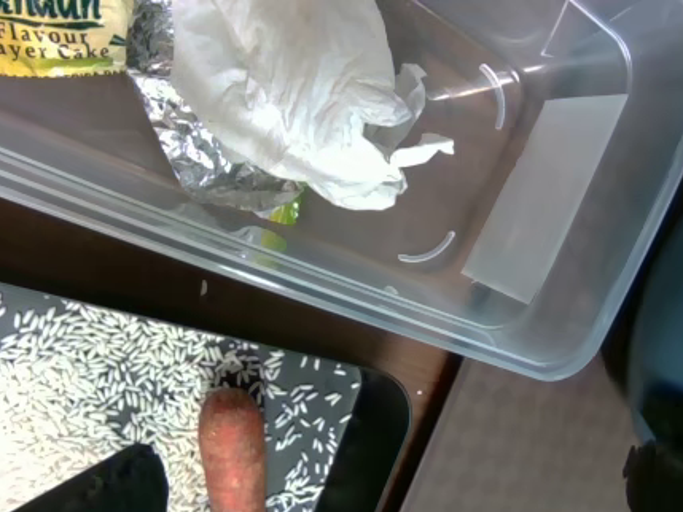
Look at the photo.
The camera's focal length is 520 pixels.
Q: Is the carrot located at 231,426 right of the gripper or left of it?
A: Compared with the jaws, the carrot located at 231,426 is off to the left.
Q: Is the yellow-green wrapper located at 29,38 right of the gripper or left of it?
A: Compared with the jaws, the yellow-green wrapper located at 29,38 is off to the left.
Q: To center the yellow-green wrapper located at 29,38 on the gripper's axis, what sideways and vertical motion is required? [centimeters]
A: The sideways and vertical offset from the gripper's axis to the yellow-green wrapper located at 29,38 is 12.1 cm left and 7.2 cm up.
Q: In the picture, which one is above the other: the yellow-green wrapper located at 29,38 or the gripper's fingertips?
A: The yellow-green wrapper located at 29,38 appears above the gripper's fingertips in the picture.
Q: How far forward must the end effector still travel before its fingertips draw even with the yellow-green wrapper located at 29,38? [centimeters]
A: Along the tool axis, the yellow-green wrapper located at 29,38 sits beyond the tool tip by 11.9 cm.
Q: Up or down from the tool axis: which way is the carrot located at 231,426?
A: For pointing at the carrot located at 231,426, the required vertical shift in the gripper's own frame is down.
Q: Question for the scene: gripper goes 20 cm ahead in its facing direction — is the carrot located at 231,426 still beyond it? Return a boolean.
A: false
